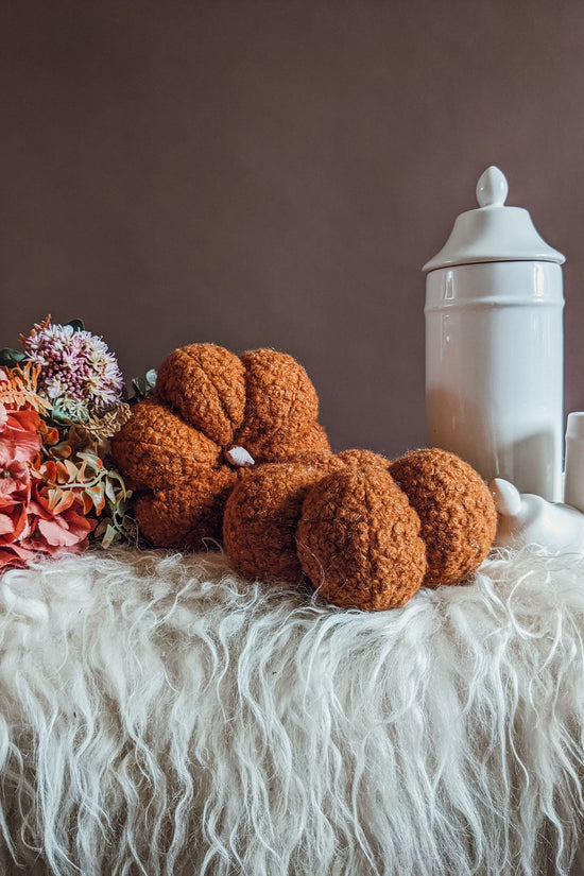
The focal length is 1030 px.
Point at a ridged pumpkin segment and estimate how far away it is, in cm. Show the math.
Location: (361, 539)
Edges: (337, 471), (384, 608)
Span in pixels = sqrt((384 - 337)^2 + (608 - 471)^2) = 145 px
Real span: about 10.0 cm
Distance from the camera = focal length * real span / span in pixels = 1030 * 10.0 / 145 = 71.0 cm
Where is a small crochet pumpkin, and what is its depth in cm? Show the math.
Location: (361, 526)
Edges: (223, 530), (495, 521)
Span in pixels = sqrt((495 - 223)^2 + (530 - 521)^2) = 272 px
Real span: about 19.5 cm
Distance from the camera = focal length * real span / span in pixels = 1030 * 19.5 / 272 = 73.8 cm
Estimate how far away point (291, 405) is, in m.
0.862
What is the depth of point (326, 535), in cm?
71.1
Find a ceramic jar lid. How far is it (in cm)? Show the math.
Location: (493, 230)
Edges: (426, 262), (534, 226)
Span in pixels = sqrt((534 - 426)^2 + (262 - 226)^2) = 114 px
Real span: about 10.3 cm
Distance from the camera = focal length * real span / span in pixels = 1030 * 10.3 / 114 = 93.1 cm
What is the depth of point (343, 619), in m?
0.709
